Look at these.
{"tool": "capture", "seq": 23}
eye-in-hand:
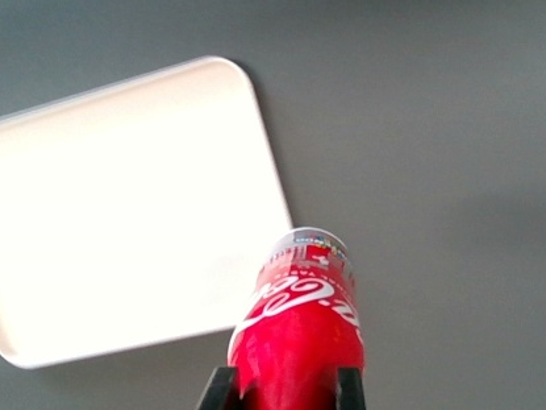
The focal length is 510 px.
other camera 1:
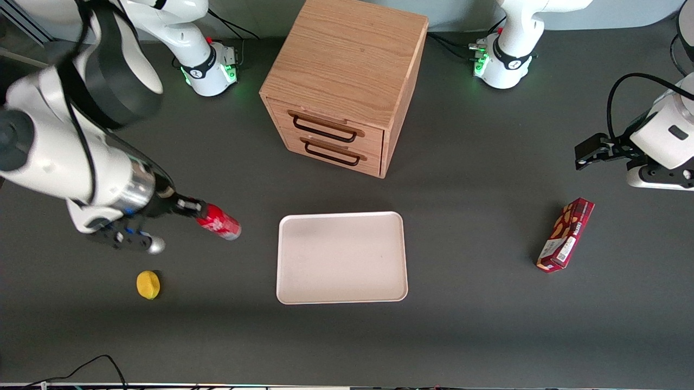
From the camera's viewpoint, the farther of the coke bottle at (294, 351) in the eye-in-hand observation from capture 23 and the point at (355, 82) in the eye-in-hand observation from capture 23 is the point at (355, 82) in the eye-in-hand observation from capture 23.
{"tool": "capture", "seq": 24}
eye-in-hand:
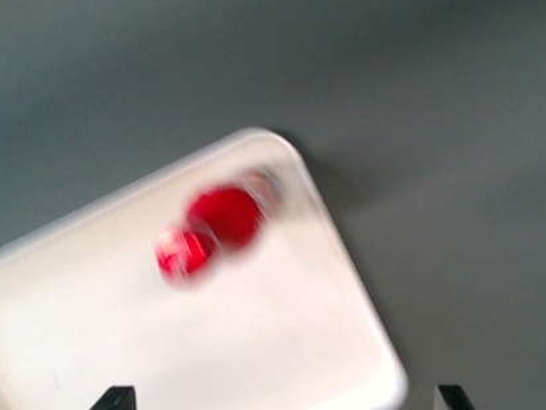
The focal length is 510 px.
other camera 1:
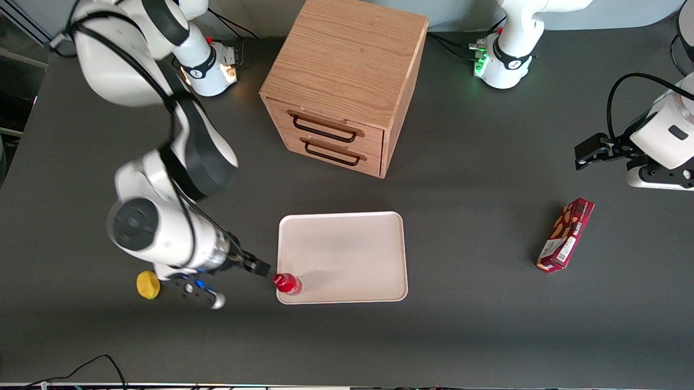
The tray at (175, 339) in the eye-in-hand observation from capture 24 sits 473 millimeters from the camera.
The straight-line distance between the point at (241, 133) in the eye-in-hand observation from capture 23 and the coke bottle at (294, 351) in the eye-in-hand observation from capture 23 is 357 millimeters.
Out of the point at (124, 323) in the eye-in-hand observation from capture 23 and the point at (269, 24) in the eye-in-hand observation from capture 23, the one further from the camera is the point at (124, 323) in the eye-in-hand observation from capture 23.
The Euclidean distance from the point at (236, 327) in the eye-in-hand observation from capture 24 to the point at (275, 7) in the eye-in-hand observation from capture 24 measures 277 millimeters.
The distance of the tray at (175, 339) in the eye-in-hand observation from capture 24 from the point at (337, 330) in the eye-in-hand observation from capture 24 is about 150 millimeters.
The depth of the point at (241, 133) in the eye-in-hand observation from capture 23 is 486 millimeters.
